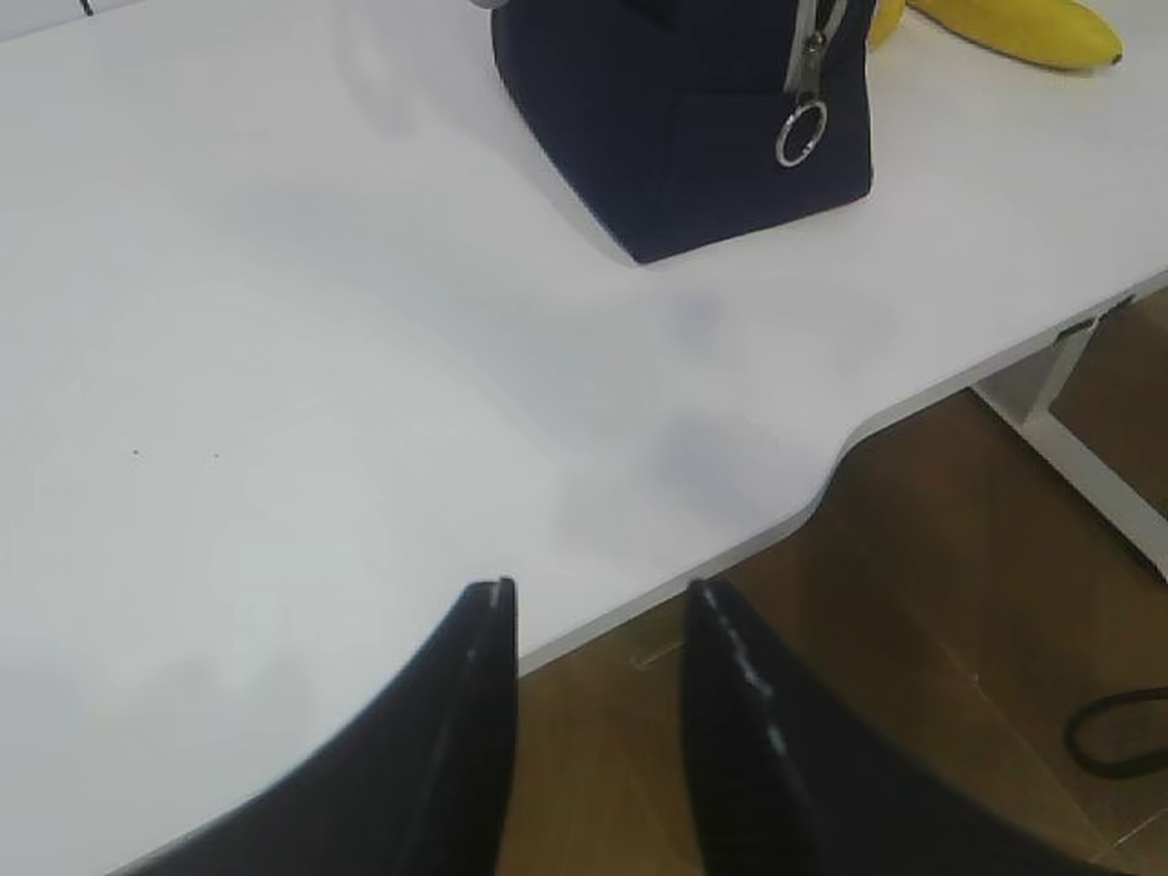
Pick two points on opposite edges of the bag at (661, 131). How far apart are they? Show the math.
Real span ≈ 18.4 cm
Edges: (533, 131), (869, 131)
Apparent span = 869 - 533 = 336 px
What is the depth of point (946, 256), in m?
0.452
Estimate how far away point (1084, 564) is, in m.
1.196
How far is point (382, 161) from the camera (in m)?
0.521
